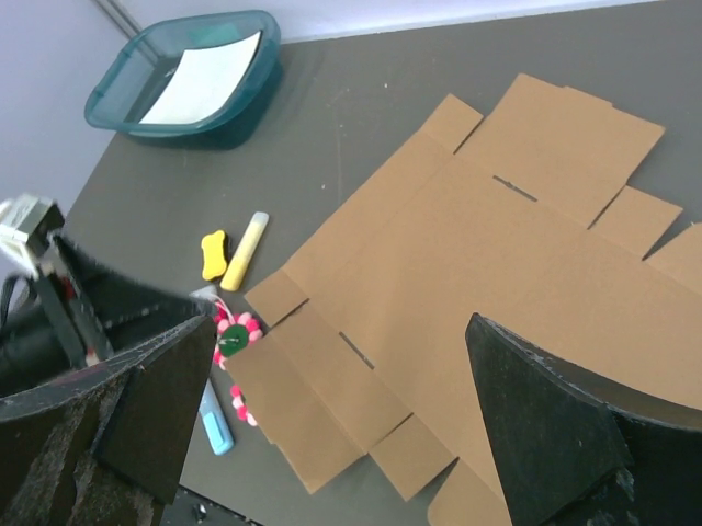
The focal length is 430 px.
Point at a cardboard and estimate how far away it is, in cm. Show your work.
Position in the image: (508, 218)
Opposite edges: (268, 435), (662, 200)
Apparent span = √((662 − 268)² + (435 − 200)²) = 459 px
Real span ≈ 46.8 cm
Distance = focal length × real span / apparent span = 430 × 46.8 / 459 = 43.8 cm
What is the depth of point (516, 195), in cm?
48.3
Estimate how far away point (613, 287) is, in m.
0.406
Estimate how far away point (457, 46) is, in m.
0.616
